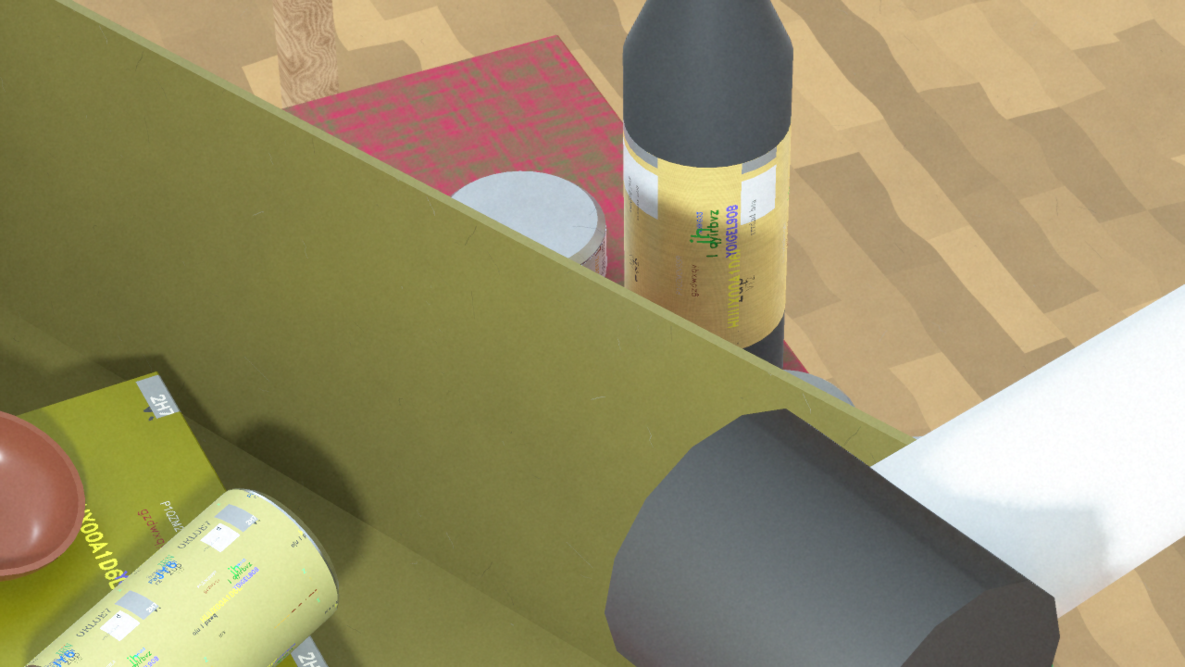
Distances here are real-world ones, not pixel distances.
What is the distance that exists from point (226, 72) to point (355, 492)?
150.4 cm

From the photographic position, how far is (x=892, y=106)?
9.506 feet

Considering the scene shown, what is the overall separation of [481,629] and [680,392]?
208mm

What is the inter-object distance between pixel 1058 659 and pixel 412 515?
3.363ft

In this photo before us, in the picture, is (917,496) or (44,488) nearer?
(917,496)

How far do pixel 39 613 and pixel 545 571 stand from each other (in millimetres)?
217

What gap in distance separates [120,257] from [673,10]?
11.38 inches

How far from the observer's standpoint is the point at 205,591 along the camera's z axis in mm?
1284

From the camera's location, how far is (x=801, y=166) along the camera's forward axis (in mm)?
2834

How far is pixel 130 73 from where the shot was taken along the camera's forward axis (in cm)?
143.1

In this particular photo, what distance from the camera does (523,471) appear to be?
1.393 metres

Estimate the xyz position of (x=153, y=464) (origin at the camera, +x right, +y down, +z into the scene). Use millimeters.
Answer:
(-193, 57, 1441)

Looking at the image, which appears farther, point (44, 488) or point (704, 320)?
point (704, 320)

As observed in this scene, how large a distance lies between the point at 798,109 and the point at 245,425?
1432mm

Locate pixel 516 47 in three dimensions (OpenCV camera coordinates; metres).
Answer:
(-0.041, -0.155, 1.781)

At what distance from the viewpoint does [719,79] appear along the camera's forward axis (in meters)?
1.431

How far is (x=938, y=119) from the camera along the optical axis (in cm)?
288.2

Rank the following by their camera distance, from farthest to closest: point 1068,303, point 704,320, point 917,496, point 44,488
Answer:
point 1068,303 > point 704,320 > point 44,488 > point 917,496

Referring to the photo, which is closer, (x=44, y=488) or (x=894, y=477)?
(x=894, y=477)

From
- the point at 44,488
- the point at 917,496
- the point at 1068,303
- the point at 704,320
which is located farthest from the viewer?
the point at 1068,303

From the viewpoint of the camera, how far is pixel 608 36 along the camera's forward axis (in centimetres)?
298.1

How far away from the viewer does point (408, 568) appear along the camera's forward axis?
1478 millimetres

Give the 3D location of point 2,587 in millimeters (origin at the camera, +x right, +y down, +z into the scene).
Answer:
(-249, 107, 1385)
